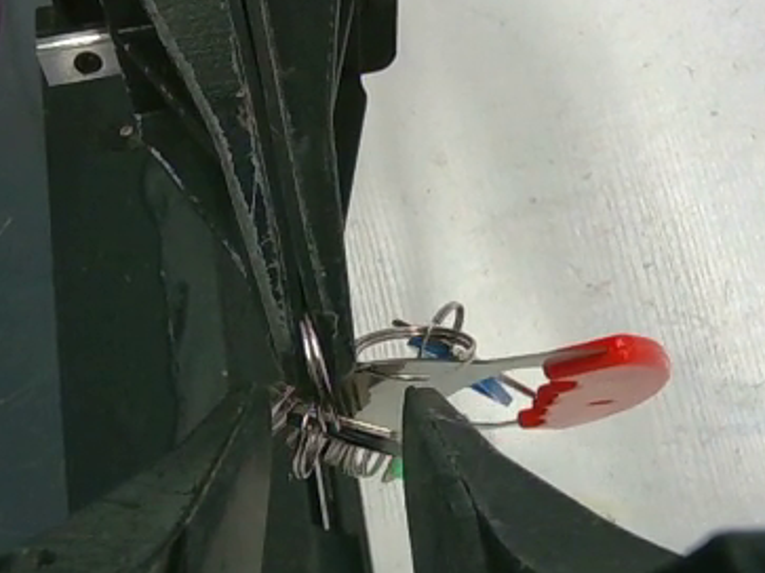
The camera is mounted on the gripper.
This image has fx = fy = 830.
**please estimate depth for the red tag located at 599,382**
Seen from the camera, the red tag located at 599,382 lies at a depth of 0.175 m.

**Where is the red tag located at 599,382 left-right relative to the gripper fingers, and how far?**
The left/right gap between the gripper fingers and the red tag located at 599,382 measures 0.056 m right.

